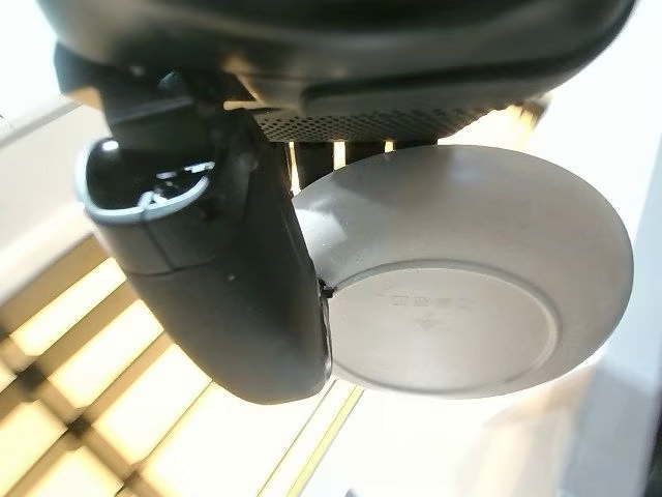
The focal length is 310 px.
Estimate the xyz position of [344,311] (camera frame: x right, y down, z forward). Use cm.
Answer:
(0.7, 2.1, 12.4)

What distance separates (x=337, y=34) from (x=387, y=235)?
0.062 m

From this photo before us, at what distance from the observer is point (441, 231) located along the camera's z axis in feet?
0.321

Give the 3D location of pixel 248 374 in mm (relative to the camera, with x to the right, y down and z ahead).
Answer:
(-23, 34, 93)

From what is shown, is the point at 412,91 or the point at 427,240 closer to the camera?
the point at 412,91

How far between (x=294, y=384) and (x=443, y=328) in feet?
0.215

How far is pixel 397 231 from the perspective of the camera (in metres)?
0.099

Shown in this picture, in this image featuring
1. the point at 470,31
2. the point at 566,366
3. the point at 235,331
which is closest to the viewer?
the point at 470,31

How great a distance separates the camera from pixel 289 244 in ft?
0.246

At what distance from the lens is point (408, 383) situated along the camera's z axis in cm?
15.8

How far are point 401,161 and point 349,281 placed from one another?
0.144ft

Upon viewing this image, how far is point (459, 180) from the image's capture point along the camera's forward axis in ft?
0.310

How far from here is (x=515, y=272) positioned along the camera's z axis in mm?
103

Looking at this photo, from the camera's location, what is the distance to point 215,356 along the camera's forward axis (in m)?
0.087

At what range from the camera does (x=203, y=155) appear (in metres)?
0.054

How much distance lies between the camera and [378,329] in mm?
132

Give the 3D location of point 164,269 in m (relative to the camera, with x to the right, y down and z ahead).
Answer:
(-0.033, 0.002, 0.064)

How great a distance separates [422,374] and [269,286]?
11.2 centimetres

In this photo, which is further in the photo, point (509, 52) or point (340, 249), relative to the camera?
point (340, 249)

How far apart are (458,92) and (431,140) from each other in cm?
4.1

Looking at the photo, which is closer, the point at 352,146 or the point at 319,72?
the point at 319,72

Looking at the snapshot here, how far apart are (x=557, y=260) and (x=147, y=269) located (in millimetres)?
119

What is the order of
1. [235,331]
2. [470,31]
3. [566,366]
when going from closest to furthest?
[470,31], [235,331], [566,366]
